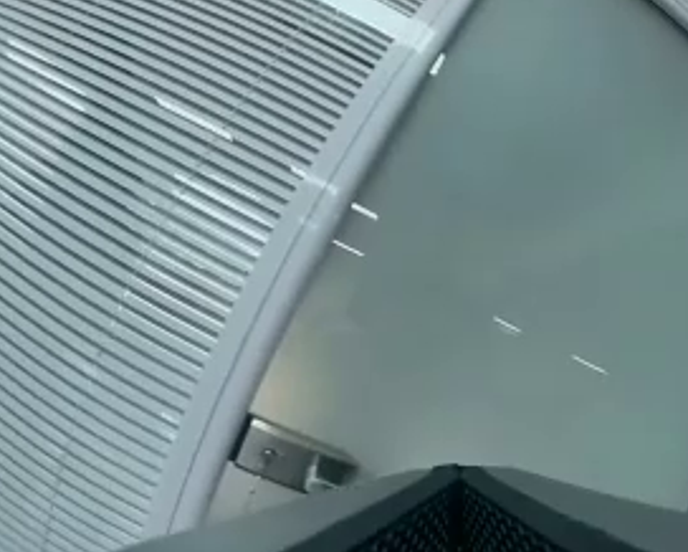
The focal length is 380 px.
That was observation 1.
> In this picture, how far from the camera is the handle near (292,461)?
52.4 cm
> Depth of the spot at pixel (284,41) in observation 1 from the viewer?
58.4 cm
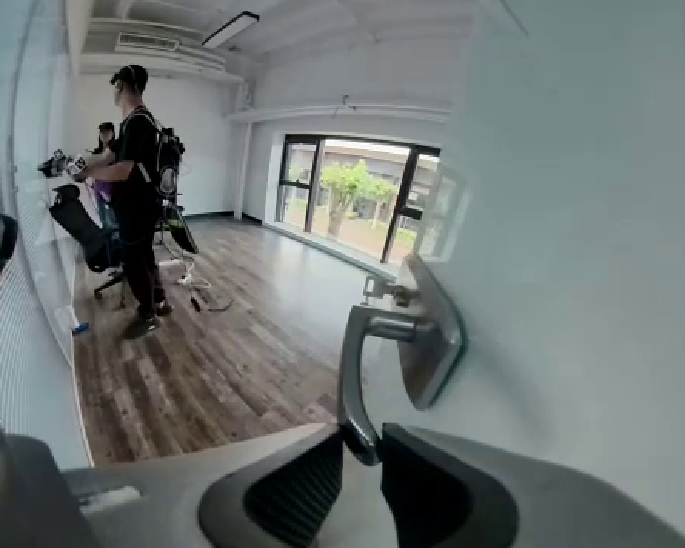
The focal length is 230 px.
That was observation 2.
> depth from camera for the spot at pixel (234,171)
400.5 cm
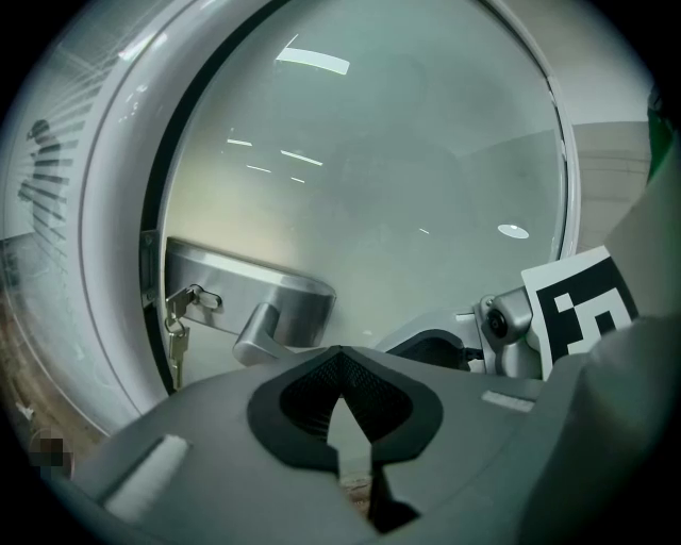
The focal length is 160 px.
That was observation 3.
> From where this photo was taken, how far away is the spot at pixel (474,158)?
13.5 cm
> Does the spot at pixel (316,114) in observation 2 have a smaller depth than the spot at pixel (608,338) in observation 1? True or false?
false
